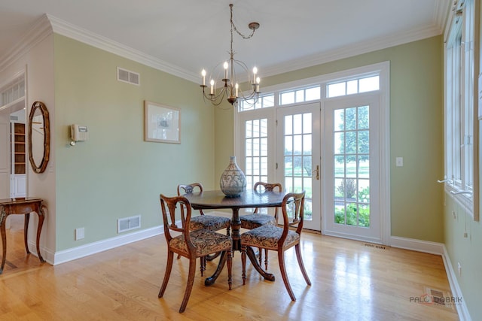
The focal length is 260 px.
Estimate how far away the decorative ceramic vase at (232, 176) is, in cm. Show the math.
Opposite edges: (232, 156), (232, 197)
Real span: about 40.6 cm
Apparent span = 197 - 156 = 41 px
Distance = focal length * real span / apparent span = 260 * 40.6 / 41 = 257.5 cm
